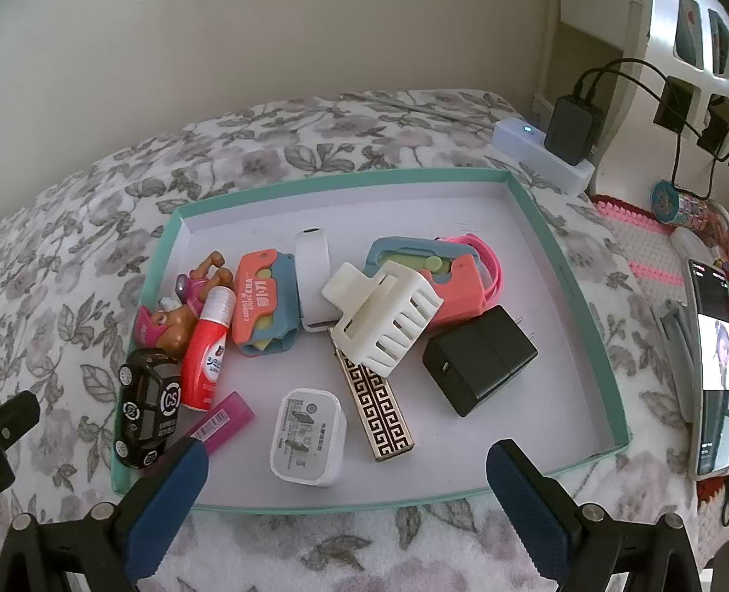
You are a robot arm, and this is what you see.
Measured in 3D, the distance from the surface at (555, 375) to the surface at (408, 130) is 0.30m.
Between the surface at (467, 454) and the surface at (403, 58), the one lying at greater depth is the surface at (403, 58).
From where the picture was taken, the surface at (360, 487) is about 0.15m away.
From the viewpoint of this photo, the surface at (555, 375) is 0.18m away.
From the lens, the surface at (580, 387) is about 0.18m away.
